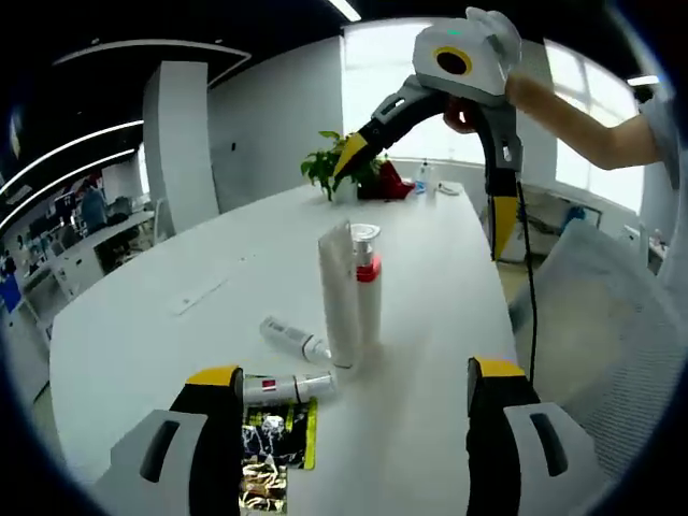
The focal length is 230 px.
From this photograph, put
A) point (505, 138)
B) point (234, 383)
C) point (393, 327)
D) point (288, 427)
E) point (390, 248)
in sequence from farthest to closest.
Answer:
1. point (390, 248)
2. point (393, 327)
3. point (288, 427)
4. point (505, 138)
5. point (234, 383)

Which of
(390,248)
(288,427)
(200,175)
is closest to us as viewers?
(288,427)

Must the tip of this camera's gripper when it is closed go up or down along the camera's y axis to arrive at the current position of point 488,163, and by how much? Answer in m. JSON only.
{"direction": "up", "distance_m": 0.124}

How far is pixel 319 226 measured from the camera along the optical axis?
0.765 m

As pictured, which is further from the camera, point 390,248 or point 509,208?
point 390,248

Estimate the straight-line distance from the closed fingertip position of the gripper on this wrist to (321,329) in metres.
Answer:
0.220

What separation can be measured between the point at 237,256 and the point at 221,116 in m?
3.363

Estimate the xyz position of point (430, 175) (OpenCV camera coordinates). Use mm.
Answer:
(547, -550, 1382)

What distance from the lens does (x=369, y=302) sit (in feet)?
0.800

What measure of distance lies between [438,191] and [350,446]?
4.535 ft

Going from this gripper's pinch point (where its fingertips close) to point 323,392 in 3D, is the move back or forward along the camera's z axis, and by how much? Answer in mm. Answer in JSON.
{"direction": "forward", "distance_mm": 98}

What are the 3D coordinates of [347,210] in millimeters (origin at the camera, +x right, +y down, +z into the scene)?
(-4, -201, 939)

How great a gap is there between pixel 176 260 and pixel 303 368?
594 mm

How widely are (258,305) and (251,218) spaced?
64.2 centimetres

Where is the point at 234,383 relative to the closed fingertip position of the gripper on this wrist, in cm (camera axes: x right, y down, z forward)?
(-4.8, 0.5, -4.3)

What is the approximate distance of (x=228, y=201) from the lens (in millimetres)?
3138

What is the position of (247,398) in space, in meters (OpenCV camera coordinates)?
(-0.109, 0.152, 0.195)

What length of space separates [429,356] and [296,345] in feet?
0.585

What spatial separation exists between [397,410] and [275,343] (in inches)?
7.56

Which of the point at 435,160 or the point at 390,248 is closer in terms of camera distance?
the point at 390,248

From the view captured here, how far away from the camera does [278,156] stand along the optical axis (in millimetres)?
2616

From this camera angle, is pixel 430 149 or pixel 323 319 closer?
pixel 323 319

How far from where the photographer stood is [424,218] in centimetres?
80.0

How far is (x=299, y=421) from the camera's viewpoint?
19.5cm

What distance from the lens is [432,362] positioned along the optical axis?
10.31 inches

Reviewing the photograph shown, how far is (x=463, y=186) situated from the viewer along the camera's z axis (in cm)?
209.0

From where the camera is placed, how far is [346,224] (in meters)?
0.190
